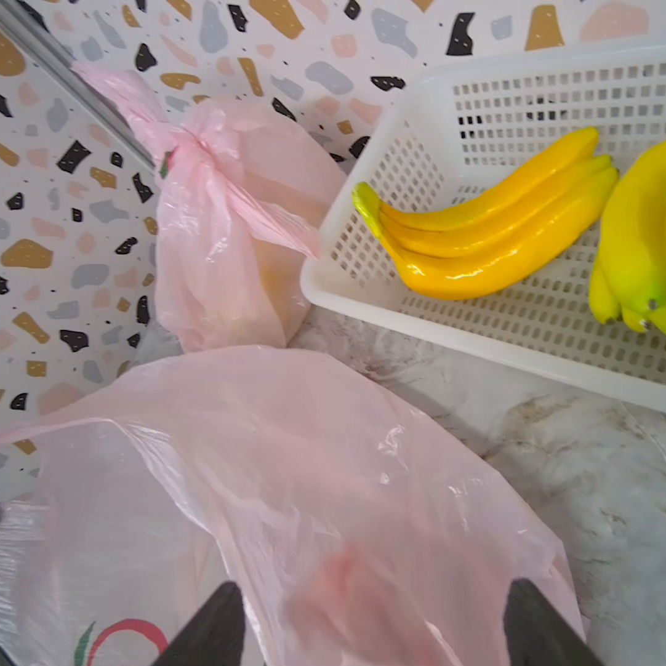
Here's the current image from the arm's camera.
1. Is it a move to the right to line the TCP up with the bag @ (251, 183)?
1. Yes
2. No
2. No
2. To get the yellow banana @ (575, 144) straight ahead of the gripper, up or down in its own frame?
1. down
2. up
2. up
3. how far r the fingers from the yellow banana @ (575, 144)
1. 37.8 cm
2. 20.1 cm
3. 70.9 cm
1. 37.8 cm
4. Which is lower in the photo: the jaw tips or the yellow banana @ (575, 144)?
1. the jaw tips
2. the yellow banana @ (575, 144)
1. the jaw tips
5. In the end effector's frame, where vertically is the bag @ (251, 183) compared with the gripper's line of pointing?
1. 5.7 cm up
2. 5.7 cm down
1. 5.7 cm up
